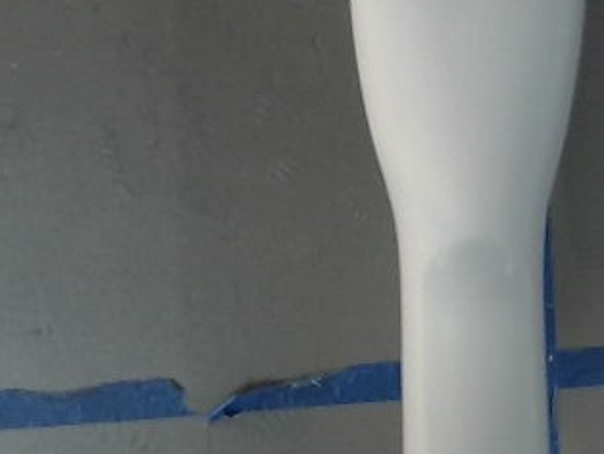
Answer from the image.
**Question:** I'd like the distance from the camera to the spot at <489, 49>.
**Answer:** 14.0 cm

**Question:** Camera-to-spot at <162, 226> range?
**Answer:** 20.9 cm

**Question:** Camera-to-spot at <35, 226> range?
**Answer:** 21.2 cm

**Question:** The spot at <168, 112> to the spot at <489, 49>, how far?
**Answer:** 8.8 cm

**Question:** The spot at <135, 297> from the spot at <162, 226>, distance?
**Answer:** 1.8 cm

**Question:** Depth to the spot at <97, 385>, please.
**Answer:** 21.7 cm

